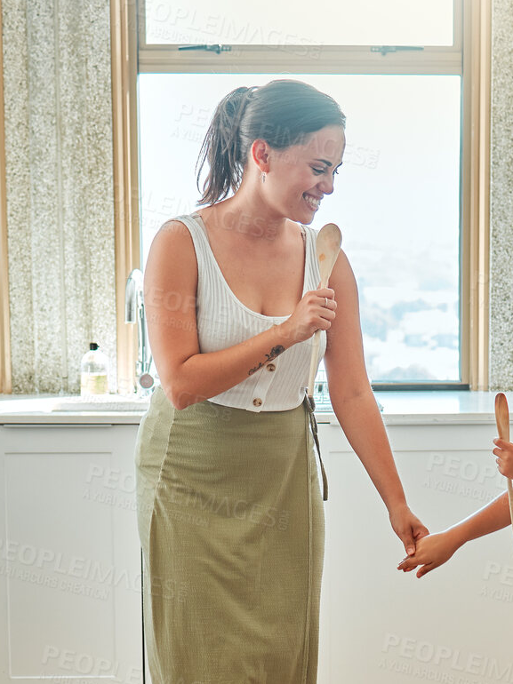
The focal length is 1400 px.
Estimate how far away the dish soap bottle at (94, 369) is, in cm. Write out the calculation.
Endpoints: (93, 341), (94, 396)
Actual size ≈ 14.7 cm
Size in the image = sqrt((94 - 93)^2 + (396 - 341)^2) = 55 px
Depth = focal length * actual size / size in the image = 1400 * 14.7 / 55 = 374.2 cm
